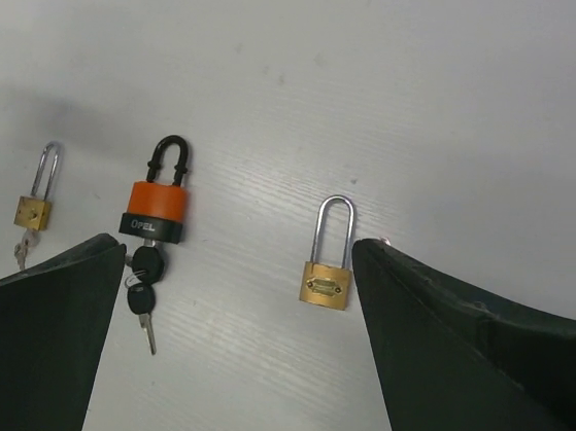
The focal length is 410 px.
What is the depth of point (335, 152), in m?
0.28
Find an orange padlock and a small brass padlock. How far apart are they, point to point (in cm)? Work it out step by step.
Orange padlock: at (154, 216), depth ~ 29.8 cm
Small brass padlock: at (325, 285), depth ~ 26.0 cm
Offset across the image ~ 12.5 cm
Depth offset = 29.8 - 26.0 = 3.8 cm
Distance = sqrt(offset across the image**2 + depth offset**2) = sqrt(12.5**2 + 3.8**2) = 13.1 cm
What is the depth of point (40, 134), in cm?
37.6
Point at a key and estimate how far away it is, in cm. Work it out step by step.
Pixel: (148, 264)
Opposite edges: (147, 246), (147, 283)
Apparent size = 283 - 246 = 37 px
Actual size ~ 2.8 cm
Distance = focal length * actual size / apparent size = 410 * 2.8 / 37 = 31.0 cm
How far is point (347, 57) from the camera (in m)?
0.29
